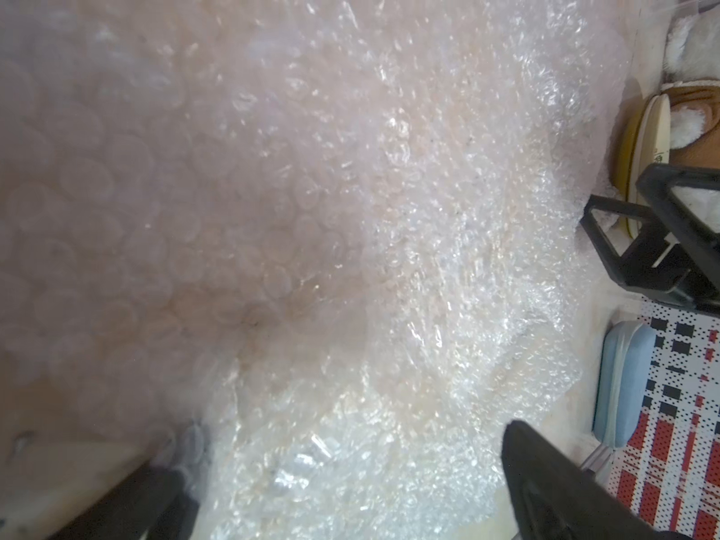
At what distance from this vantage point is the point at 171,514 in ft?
0.27

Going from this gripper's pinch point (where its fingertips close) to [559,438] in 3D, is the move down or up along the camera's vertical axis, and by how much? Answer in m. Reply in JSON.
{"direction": "down", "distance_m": 0.133}

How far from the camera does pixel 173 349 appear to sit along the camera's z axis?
8.8cm

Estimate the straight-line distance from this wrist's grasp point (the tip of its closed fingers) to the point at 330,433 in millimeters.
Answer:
40

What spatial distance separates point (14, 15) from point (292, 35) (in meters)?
0.06

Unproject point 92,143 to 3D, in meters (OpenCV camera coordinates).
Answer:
(-0.063, -0.028, 0.070)

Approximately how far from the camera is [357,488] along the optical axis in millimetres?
146

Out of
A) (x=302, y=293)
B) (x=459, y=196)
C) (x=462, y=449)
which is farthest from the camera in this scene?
(x=462, y=449)

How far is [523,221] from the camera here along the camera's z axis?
8.42 inches

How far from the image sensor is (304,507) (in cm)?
12.8

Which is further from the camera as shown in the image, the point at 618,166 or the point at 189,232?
the point at 618,166

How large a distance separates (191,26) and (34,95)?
39 mm

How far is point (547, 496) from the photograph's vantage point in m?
0.07

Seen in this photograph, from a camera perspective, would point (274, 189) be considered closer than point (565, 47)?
Yes

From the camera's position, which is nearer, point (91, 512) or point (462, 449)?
point (91, 512)

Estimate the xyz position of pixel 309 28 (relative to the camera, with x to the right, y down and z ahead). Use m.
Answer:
(-0.016, -0.074, 0.098)

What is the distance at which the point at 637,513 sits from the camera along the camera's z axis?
590 mm

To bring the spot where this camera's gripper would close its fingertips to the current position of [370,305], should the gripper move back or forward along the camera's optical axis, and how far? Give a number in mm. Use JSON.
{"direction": "forward", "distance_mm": 39}

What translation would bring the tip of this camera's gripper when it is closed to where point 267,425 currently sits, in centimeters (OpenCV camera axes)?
(-3.3, 0.4, 1.6)

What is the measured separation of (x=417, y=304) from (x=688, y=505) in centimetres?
76.6

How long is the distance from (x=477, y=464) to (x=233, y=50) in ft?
0.87

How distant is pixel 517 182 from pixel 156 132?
0.20 m

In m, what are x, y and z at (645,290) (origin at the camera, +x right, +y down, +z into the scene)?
(0.226, 0.016, 0.244)

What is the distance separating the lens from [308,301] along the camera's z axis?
0.11 metres

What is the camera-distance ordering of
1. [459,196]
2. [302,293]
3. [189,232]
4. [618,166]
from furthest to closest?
[618,166], [459,196], [302,293], [189,232]

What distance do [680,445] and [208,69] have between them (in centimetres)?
84.9

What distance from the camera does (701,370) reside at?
0.54 metres
